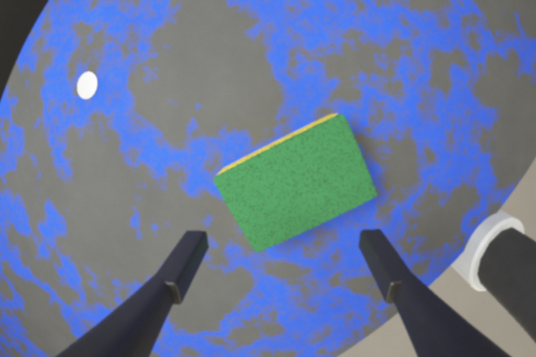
What's the sideways correction so the jaws line up with the coin?
171 mm to the left
What's the sideways correction so the jaws line up with the sponge?
9 mm to the right
What's the sideways correction so the jaws line up with pixel (54, 281)?
290 mm to the left
What's the sideways correction so the jaws line up with pixel (166, 122)?
92 mm to the left
What's the sideways correction so the jaws line up with pixel (195, 81)?
67 mm to the left
What advance is still needed to bring the fingertips level with the coin?
Roughly 96 mm
What distance is the sponge from the camera at?
Roughly 174 mm
